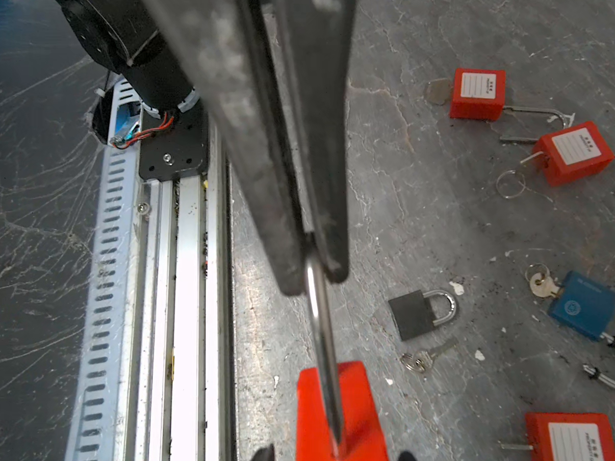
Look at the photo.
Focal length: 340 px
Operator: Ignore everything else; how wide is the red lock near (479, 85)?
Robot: 1.8 inches
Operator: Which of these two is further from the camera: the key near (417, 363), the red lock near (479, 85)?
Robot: The red lock
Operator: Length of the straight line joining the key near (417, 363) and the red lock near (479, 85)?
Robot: 9.6 inches
